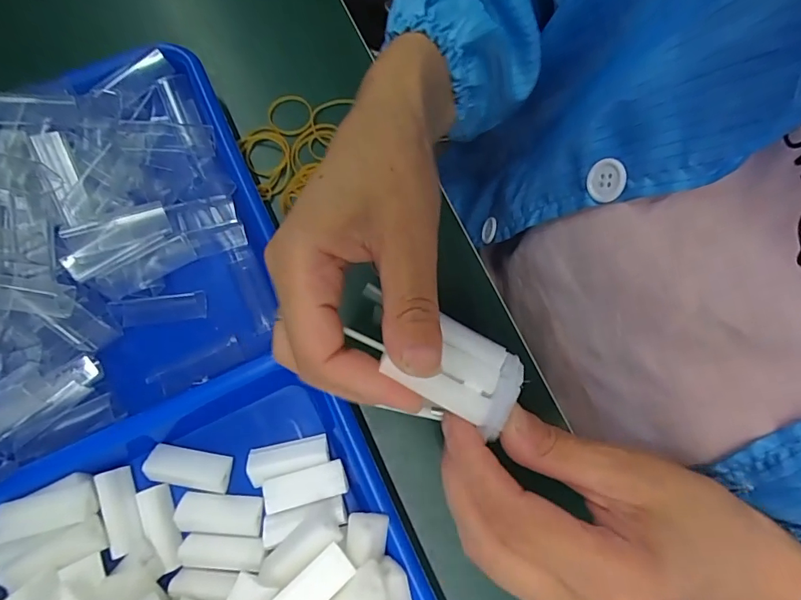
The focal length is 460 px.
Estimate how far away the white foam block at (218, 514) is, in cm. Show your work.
Edge pixels: (174, 511), (262, 517)
Real size ≈ 5.0 cm
Size in pixels = √((262 − 174)² + (517 − 511)²) = 88 px
Depth = focal length × real size / size in pixels = 460 × 5.0 / 88 = 26.1 cm
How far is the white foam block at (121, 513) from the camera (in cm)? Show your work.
Edge pixels: (108, 470), (127, 554)
Real size ≈ 4.7 cm
Size in pixels = √((127 − 108)² + (554 − 470)²) = 86 px
Depth = focal length × real size / size in pixels = 460 × 4.7 / 86 = 25.1 cm
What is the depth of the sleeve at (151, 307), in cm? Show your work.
Edge pixels: (110, 314), (207, 302)
Real size ≈ 6.2 cm
Size in pixels = √((207 − 110)² + (314 − 302)²) = 98 px
Depth = focal length × real size / size in pixels = 460 × 6.2 / 98 = 29.1 cm
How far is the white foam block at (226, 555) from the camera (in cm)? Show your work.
Edge pixels: (177, 549), (264, 555)
Real size ≈ 4.8 cm
Size in pixels = √((264 − 177)² + (555 − 549)²) = 87 px
Depth = focal length × real size / size in pixels = 460 × 4.8 / 87 = 25.4 cm
